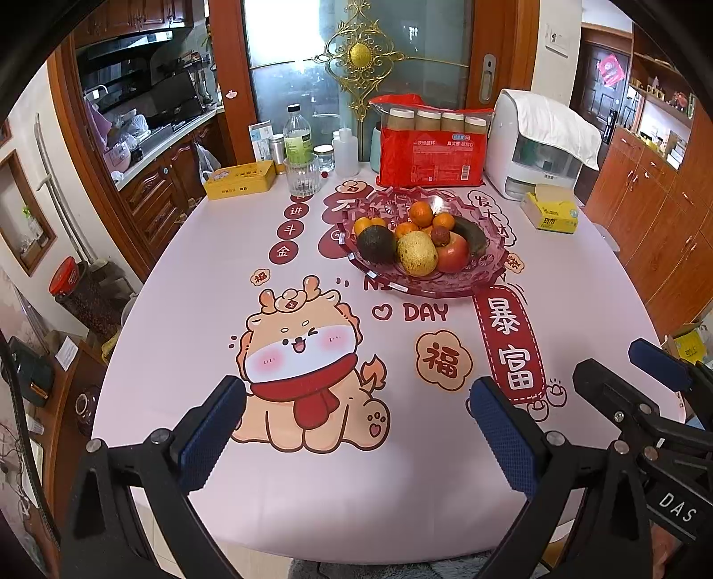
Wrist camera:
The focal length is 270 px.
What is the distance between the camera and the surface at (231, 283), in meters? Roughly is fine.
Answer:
0.45
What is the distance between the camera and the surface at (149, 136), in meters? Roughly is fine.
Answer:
1.02
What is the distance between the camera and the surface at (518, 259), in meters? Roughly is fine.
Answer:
0.47
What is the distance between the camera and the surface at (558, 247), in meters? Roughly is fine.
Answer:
0.50
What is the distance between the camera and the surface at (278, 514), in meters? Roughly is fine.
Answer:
0.23
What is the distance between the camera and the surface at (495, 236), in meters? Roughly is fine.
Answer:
0.41
